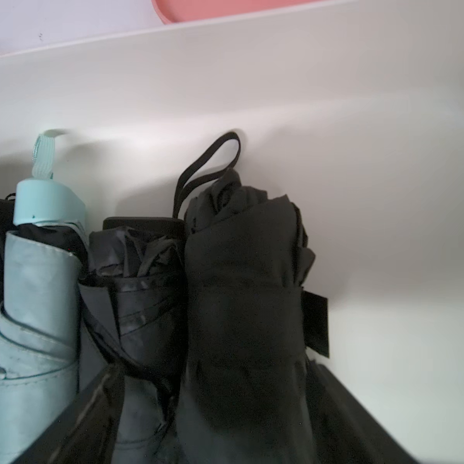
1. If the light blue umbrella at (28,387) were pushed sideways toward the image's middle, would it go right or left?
right
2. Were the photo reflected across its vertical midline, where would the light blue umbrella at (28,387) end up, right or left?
right
